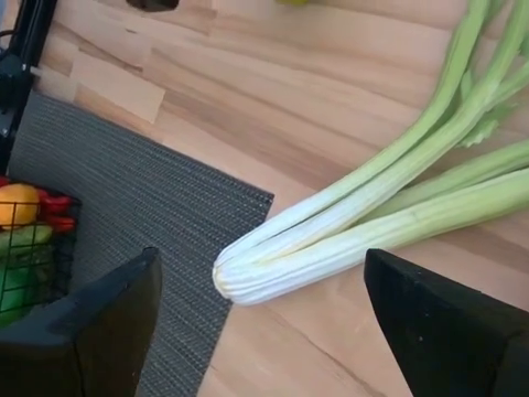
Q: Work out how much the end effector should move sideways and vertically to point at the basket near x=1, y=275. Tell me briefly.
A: Correction is 29.0 centimeters left and 17.4 centimeters down.
